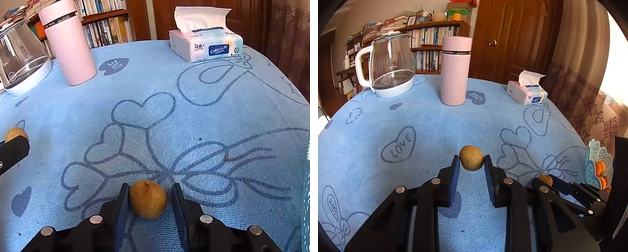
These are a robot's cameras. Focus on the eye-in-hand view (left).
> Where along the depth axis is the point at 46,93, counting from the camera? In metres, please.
0.271 metres
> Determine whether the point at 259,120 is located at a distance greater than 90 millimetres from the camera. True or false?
true
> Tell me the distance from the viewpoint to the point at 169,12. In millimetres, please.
965 millimetres
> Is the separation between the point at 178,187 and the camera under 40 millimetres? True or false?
false
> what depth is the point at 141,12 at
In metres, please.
0.943 metres
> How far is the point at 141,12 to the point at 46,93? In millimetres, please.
988 millimetres
